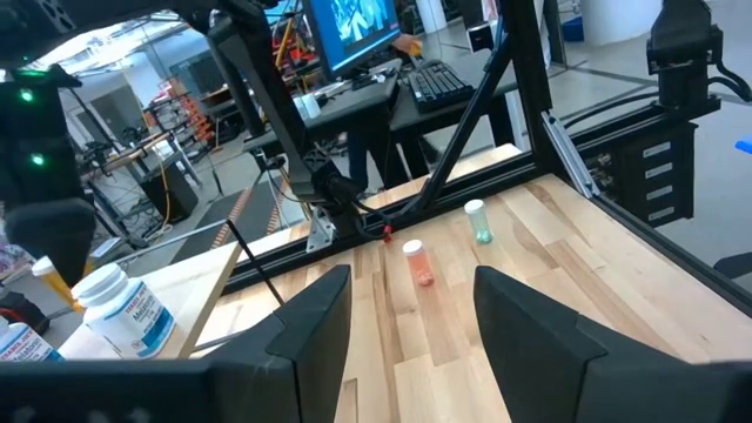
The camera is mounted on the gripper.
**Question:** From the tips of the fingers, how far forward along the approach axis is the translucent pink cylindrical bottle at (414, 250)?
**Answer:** 35 centimeters

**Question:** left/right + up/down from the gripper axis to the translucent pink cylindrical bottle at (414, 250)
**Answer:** right: 3 centimeters / down: 16 centimeters

